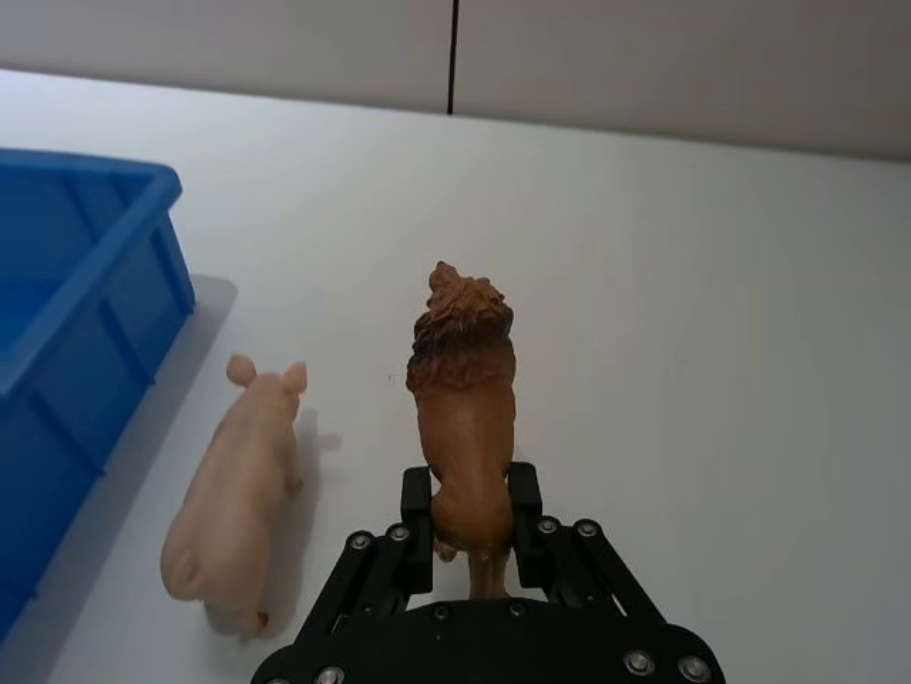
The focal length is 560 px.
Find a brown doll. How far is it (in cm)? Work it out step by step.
Position in the image: (461, 379)
Opposite edges: (419, 430), (514, 430)
Size in the image = 514 - 419 = 95 px
True size ~ 2.8 cm
Depth = focal length * true size / size in the image = 560 * 2.8 / 95 = 16.5 cm
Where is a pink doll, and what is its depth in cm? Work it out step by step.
Position in the image: (237, 493)
Opposite edges: (208, 608), (268, 372)
Size in the image = sqrt((268 - 208)**2 + (608 - 372)**2) = 244 px
True size ~ 8.0 cm
Depth = focal length * true size / size in the image = 560 * 8.0 / 244 = 18.4 cm
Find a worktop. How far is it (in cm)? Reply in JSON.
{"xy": [683, 314], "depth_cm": 30.5}
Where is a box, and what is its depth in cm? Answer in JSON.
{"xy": [87, 178], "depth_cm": 24.9}
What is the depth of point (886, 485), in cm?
23.7
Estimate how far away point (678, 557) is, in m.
0.209
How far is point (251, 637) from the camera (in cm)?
18.2
